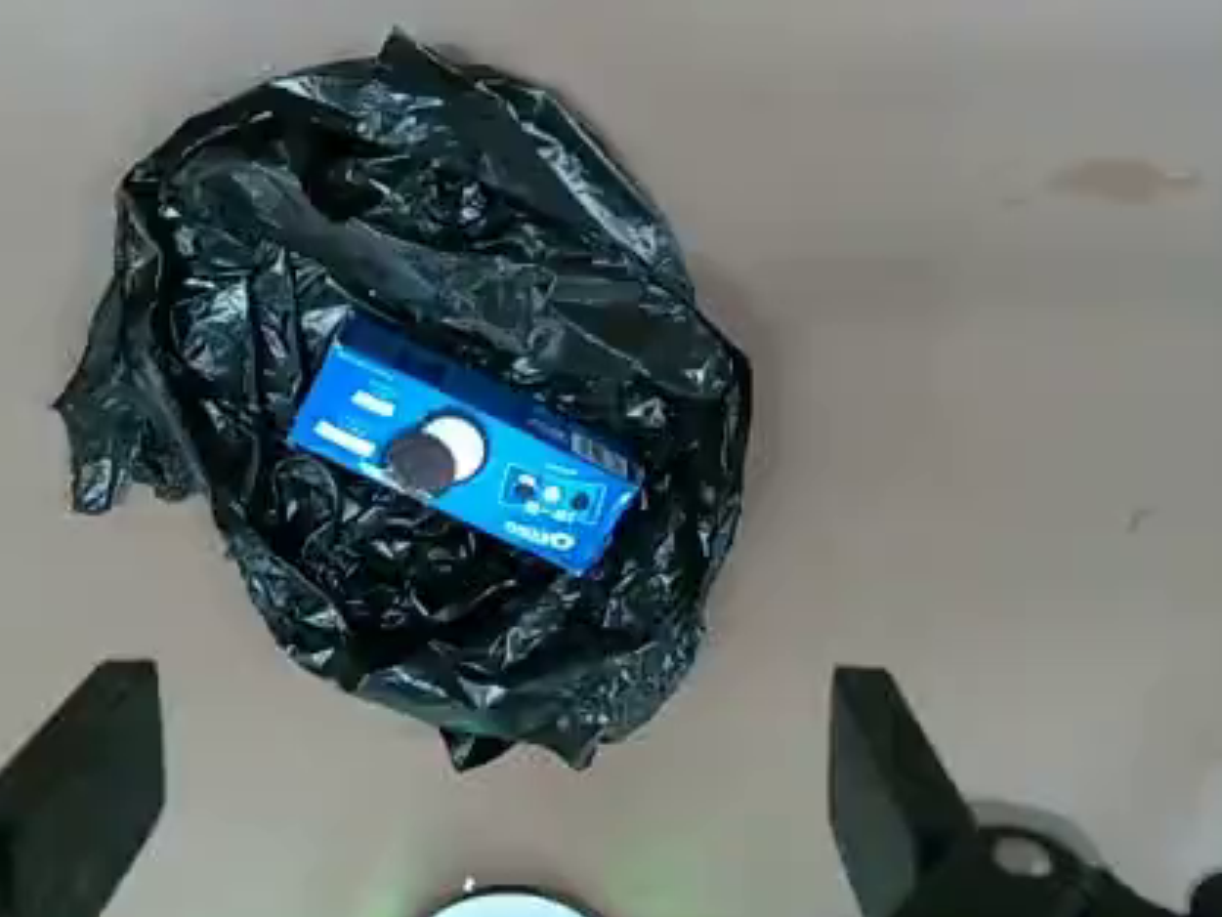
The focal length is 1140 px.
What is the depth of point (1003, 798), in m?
0.722
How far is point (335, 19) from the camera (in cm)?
57.6
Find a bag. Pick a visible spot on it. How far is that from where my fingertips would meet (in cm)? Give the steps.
Where the fingertips would meet: at (502, 684), depth ≈ 15.6 cm
Bag: at (441, 183), depth ≈ 52.0 cm
Forward = object depth - fingertip depth = 52.0 - 15.6 = 36.4 cm
Right of the fingertips ≈ -4.7 cm
Down from the fingertips ≈ -11.1 cm
Total distance = √(forward² + right² + down²) = √(36.4² + (-4.7)² + (-11.1)²) = 38.3 cm
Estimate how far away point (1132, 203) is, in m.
0.612
